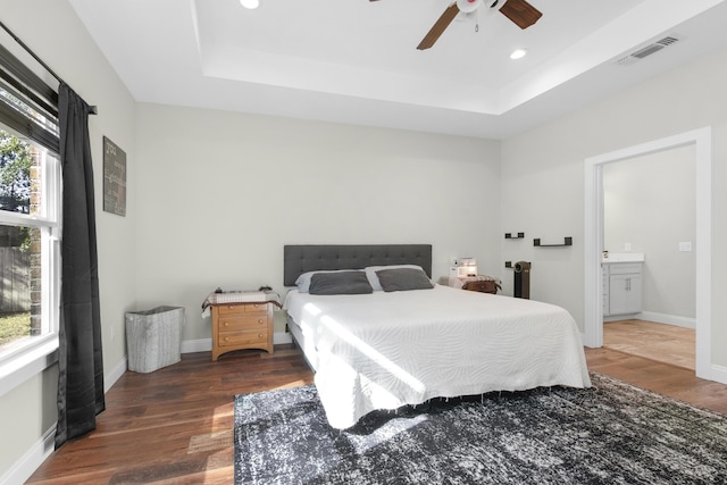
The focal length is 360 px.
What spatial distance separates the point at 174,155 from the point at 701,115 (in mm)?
5003

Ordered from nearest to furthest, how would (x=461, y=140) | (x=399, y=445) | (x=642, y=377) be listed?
(x=399, y=445) → (x=642, y=377) → (x=461, y=140)

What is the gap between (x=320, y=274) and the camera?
155 inches

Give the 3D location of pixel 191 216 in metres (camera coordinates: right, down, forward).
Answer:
(-1.90, -0.29, 4.03)

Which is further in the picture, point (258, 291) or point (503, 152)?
point (503, 152)

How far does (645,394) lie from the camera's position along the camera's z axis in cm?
275

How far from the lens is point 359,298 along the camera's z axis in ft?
11.7

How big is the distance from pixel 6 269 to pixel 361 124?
3.70 m

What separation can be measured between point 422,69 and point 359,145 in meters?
1.19

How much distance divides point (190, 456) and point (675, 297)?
6273mm

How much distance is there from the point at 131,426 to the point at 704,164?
4.76m

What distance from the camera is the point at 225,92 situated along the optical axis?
3662mm

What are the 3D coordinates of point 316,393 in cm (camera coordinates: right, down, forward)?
(-36, 116, 281)

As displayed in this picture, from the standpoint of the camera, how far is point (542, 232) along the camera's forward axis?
4.71 metres

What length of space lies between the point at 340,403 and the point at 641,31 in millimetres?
3560

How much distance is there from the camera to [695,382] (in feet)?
9.87

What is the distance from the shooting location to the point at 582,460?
1893 millimetres

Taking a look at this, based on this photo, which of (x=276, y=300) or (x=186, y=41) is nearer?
(x=186, y=41)

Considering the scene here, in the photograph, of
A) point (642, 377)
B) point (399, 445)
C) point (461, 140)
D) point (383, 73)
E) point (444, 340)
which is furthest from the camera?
point (461, 140)

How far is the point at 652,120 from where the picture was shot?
3.46 meters

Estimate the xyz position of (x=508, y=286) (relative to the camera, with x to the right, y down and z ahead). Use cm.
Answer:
(209, 64, 528)

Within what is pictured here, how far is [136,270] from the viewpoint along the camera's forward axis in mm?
3846
